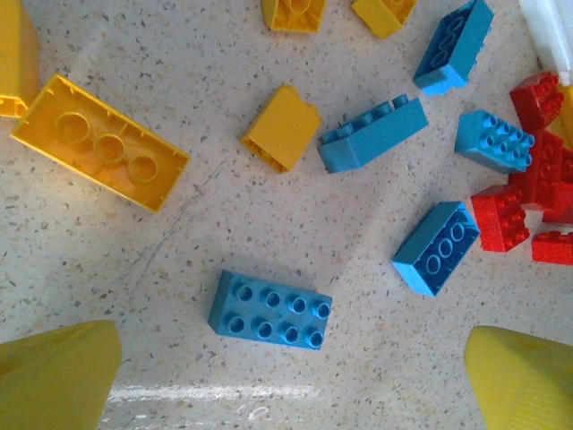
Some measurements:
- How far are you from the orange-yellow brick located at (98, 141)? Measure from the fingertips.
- 12.1 cm
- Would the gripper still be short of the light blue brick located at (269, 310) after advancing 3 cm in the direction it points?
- Yes
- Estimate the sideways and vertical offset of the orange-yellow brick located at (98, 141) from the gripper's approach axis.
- Left by 8.5 cm, up by 3.2 cm
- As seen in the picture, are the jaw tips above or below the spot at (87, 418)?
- Above
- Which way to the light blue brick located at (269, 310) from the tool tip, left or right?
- Left
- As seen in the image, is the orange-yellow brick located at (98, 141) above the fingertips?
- Yes
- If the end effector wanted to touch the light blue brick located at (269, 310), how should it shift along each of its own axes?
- Left by 1.2 cm, down by 5.8 cm, forward by 7.5 cm
